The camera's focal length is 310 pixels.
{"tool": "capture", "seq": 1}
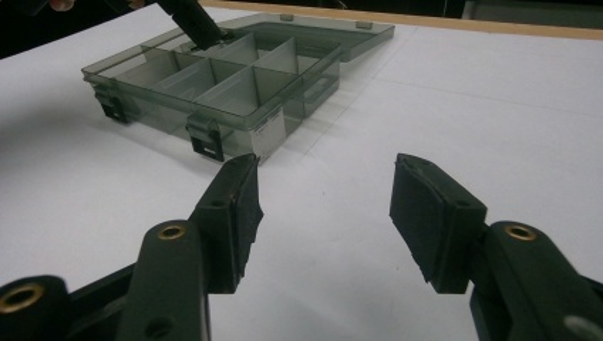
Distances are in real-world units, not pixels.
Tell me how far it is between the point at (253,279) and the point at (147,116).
Around 0.176 m, point to point.
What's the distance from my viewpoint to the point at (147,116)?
Approximately 0.257 m.
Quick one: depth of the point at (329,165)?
Maybe 0.212 m.
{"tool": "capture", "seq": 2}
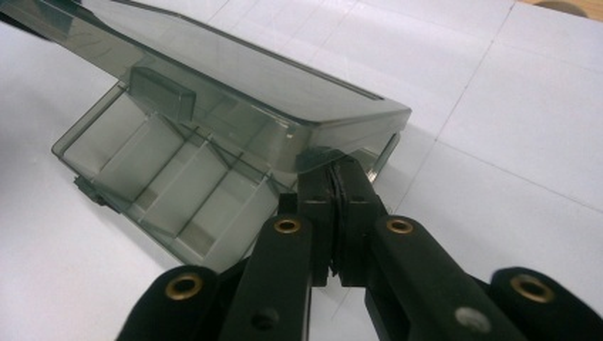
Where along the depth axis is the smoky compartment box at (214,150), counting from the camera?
About 0.202 m.
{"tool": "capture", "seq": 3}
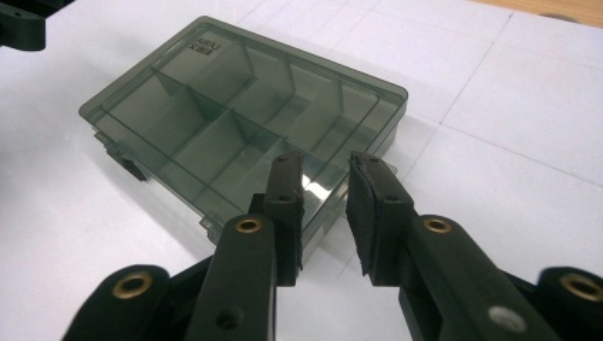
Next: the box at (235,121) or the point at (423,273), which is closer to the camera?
The point at (423,273) is closest.
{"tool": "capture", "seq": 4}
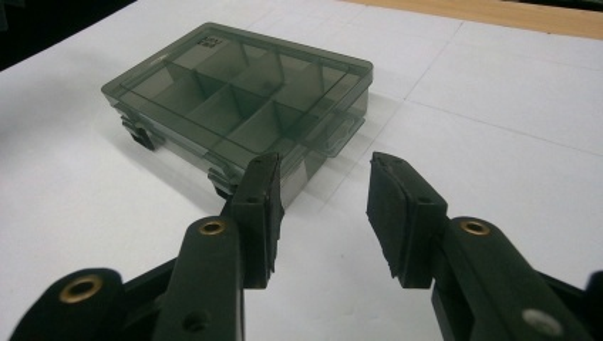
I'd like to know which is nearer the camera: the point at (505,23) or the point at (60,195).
The point at (60,195) sits closer.
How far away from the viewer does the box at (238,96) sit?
That's 0.259 m.
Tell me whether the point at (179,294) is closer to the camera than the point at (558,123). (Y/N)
Y.
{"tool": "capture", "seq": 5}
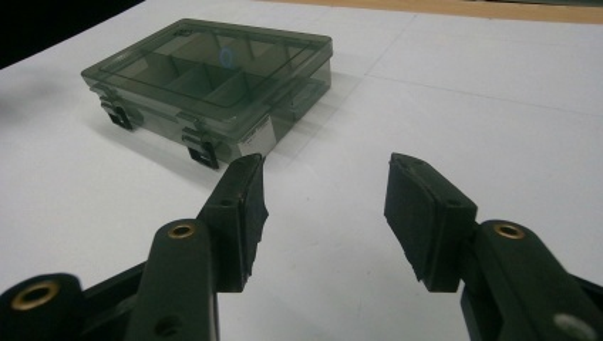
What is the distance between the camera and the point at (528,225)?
Roughly 0.173 m.
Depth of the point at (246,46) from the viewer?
That's 0.311 m.
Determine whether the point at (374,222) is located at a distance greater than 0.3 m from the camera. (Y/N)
N.
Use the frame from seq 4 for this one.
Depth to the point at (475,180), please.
Depth: 0.213 m.
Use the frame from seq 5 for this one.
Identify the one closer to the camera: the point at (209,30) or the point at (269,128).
the point at (269,128)
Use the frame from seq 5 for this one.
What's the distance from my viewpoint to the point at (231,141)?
Depth: 0.208 m.
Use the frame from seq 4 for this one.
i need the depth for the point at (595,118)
Looks like 0.232 m.
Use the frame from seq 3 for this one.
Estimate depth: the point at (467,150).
That's 0.213 m.
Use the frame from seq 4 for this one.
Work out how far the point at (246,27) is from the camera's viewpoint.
Maybe 0.407 m.
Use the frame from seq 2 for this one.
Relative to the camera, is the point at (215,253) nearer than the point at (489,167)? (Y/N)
Y.
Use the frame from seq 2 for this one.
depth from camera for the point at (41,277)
The camera is 0.216 m from the point at (41,277).
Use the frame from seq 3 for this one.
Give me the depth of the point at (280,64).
The point at (280,64) sits about 0.235 m away.
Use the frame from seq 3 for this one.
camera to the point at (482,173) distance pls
Depth: 0.203 m.
